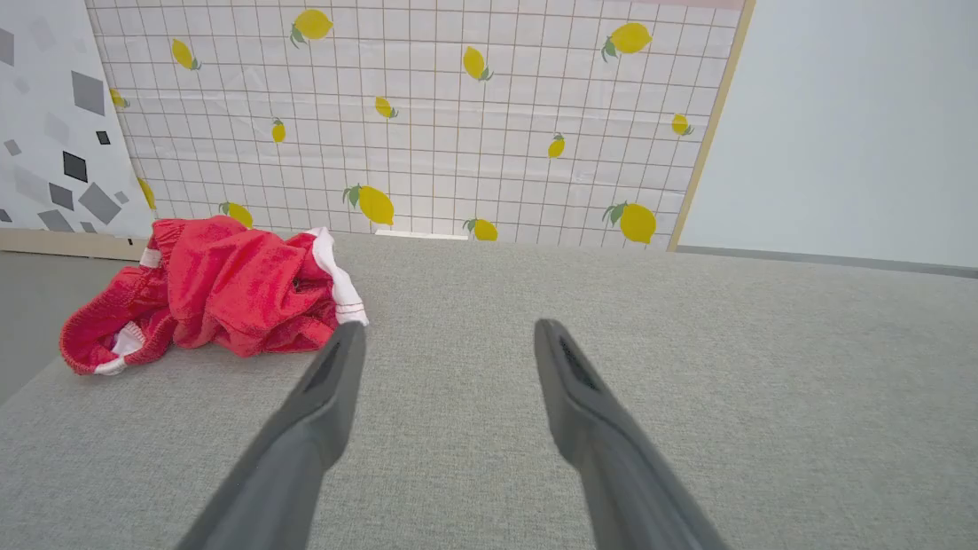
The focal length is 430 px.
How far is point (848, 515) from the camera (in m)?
0.211
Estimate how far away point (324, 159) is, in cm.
94.9
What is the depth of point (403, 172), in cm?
94.7
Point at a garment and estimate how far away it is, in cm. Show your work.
Position in the image: (245, 289)
Opposite edges: (89, 302), (345, 272)
Size in the image = √((345 - 89)² + (302 - 272)²) = 258 px
Physical size ≈ 17.6 cm
Distance from the camera = focal length · physical size / size in the image = 430 · 17.6 / 258 = 29.3 cm
